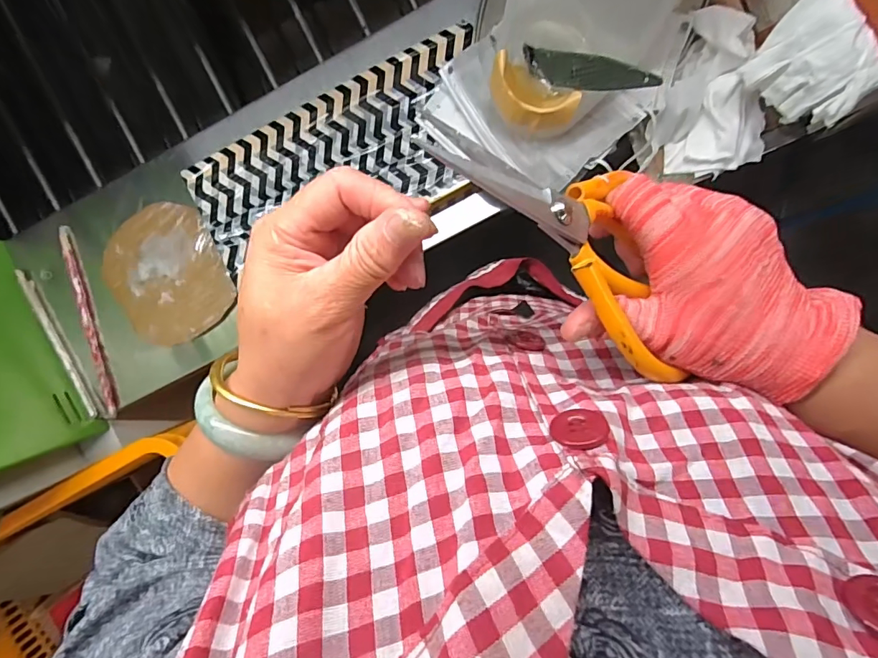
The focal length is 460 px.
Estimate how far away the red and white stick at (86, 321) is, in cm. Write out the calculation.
Endpoints: (63, 225), (115, 417)
Real span ~ 23.8 cm
Span in pixels = sqrt((115 - 63)**2 + (417 - 225)**2) = 199 px
Depth = focal length * real span / span in pixels = 460 * 23.8 / 199 = 55.0 cm
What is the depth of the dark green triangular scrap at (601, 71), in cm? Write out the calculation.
Endpoints: (526, 63), (662, 82)
Real span ~ 11.7 cm
Span in pixels = sqrt((662 - 526)**2 + (82 - 63)**2) = 137 px
Depth = focal length * real span / span in pixels = 460 * 11.7 / 137 = 39.3 cm
